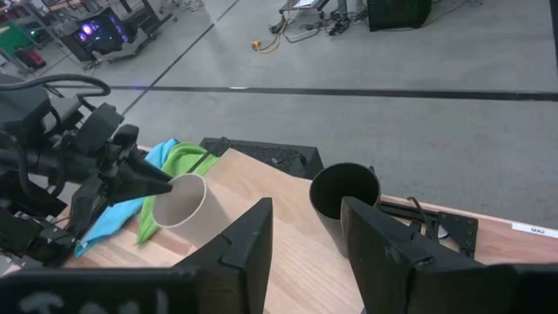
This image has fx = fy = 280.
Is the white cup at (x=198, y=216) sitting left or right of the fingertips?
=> Left
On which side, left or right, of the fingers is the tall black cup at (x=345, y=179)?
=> Right
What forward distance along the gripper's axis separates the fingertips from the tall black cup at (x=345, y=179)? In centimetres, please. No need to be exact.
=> 22 cm
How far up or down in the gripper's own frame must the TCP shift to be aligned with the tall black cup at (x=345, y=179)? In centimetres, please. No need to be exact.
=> Down 9 cm
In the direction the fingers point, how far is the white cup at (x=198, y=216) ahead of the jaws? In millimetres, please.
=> 228 mm
